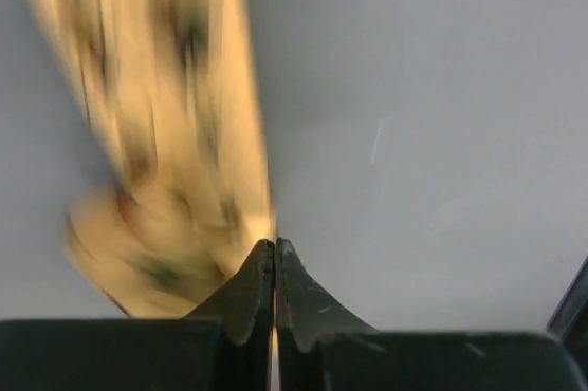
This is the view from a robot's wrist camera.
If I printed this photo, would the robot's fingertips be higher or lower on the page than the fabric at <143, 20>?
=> lower
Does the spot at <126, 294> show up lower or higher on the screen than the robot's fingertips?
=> lower
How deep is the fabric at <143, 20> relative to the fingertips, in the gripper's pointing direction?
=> 2.7 cm
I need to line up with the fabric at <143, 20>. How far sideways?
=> left by 3.6 cm
